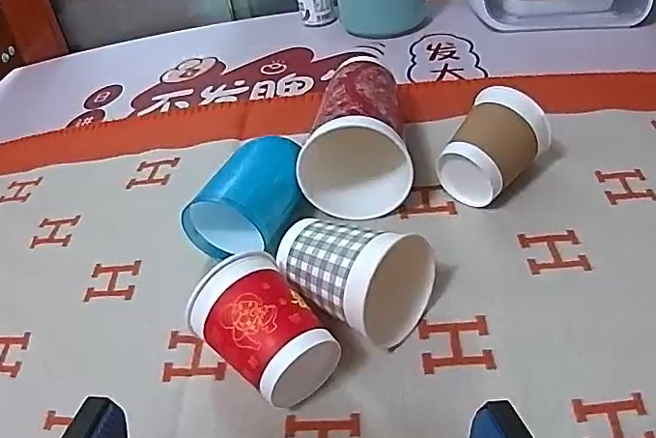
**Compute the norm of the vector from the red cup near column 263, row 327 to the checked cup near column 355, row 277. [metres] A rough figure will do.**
0.06m

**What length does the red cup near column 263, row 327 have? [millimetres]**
99mm

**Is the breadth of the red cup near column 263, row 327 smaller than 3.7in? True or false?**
true

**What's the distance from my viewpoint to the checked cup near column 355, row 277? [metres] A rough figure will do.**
0.36m

